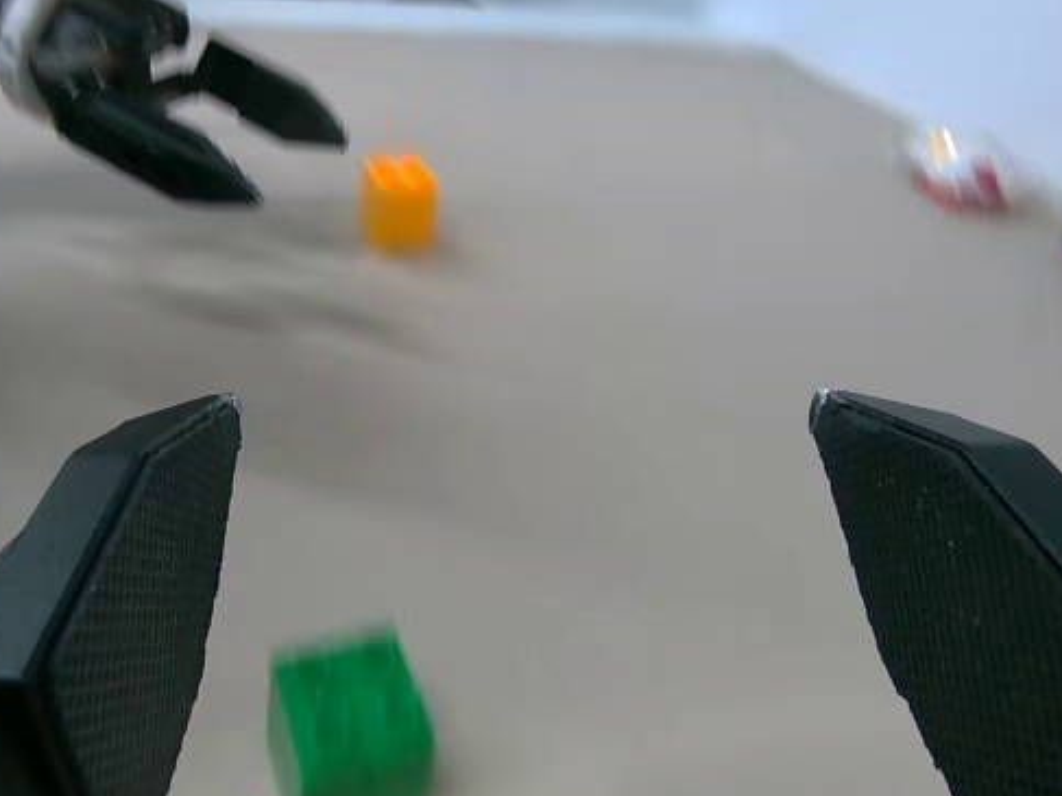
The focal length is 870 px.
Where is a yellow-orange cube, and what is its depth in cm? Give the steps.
Location: (395, 201)
Endpoints: (399, 155), (399, 254)
Span in pixels = 254 − 155 = 99 px
True span ≈ 4.8 cm
Depth = focal length × true span ÷ span in pixels = 870 × 4.8 ÷ 99 = 42.2 cm
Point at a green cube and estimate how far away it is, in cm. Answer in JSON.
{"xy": [347, 736], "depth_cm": 18.5}
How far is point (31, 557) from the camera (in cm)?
6.5
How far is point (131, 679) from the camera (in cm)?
6.8
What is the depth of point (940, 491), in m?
0.077
